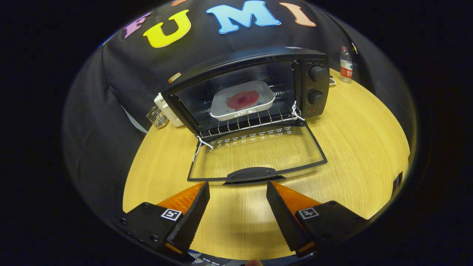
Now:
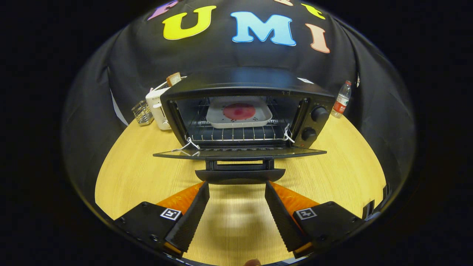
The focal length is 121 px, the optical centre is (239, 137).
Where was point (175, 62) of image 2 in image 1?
[174, 65]
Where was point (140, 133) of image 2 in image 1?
[159, 136]
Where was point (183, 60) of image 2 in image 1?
[181, 61]
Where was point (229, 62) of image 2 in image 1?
[224, 52]
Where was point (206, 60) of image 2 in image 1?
[202, 56]
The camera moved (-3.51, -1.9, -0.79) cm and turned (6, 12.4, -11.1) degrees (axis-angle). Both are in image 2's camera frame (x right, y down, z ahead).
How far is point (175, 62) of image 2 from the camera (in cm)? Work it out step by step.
Match in image 1: (174, 65)
Lens distortion: too large to triangulate
Estimated depth ≈ 48.2 cm
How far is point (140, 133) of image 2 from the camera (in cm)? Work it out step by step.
Match in image 1: (159, 136)
Lens distortion: too large to triangulate
Estimated depth ≈ 35.6 cm
